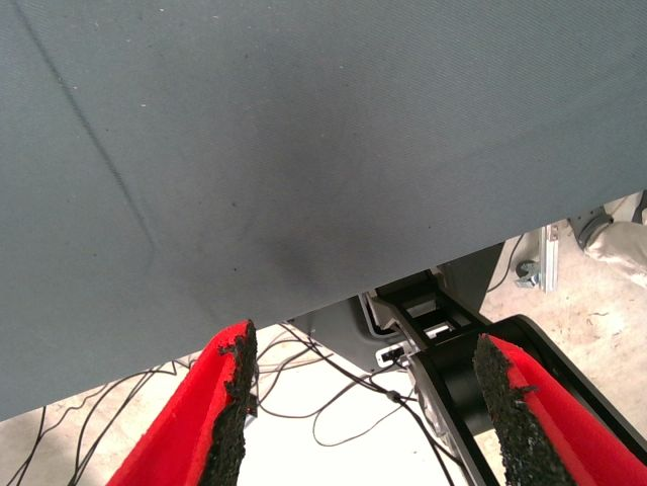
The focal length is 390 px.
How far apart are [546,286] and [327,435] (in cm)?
93.9

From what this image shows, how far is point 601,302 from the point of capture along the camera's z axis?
4.673 ft

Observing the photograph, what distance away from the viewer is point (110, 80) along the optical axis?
0.540ft

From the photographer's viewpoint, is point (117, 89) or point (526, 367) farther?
point (117, 89)

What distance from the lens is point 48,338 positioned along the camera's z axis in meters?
0.210

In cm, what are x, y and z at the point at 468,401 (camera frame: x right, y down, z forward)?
(16.1, 18.0, 45.6)

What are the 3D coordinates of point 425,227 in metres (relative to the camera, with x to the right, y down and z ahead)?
(0.054, -0.011, 0.223)

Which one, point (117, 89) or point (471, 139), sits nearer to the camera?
point (117, 89)

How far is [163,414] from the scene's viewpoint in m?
0.067

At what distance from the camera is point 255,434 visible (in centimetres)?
140.3

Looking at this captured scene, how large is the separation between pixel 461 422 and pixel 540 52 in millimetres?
381

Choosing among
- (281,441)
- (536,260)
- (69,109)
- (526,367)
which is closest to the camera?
(526,367)

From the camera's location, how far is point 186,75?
0.169 m

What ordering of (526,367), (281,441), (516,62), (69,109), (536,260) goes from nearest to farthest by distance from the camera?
(526,367) < (69,109) < (516,62) < (536,260) < (281,441)

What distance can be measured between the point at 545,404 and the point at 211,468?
0.199 ft

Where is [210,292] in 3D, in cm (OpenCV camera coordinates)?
(-6.6, 2.5, 21.6)

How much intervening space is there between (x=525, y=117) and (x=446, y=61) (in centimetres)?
5.5

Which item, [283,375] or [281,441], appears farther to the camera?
[281,441]

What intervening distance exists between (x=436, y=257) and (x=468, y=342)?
32.8 centimetres

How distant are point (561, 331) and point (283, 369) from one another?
40.65 inches

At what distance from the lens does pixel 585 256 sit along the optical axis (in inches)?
52.13

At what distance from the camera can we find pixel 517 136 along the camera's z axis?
21.0 cm

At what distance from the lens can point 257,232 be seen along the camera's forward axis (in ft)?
0.677
